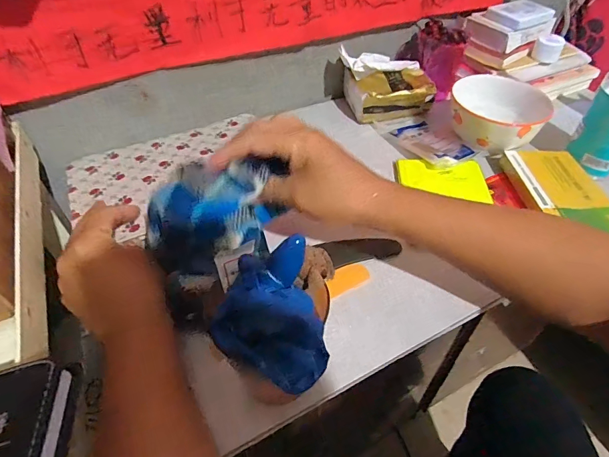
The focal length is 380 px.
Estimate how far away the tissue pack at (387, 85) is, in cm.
56.9
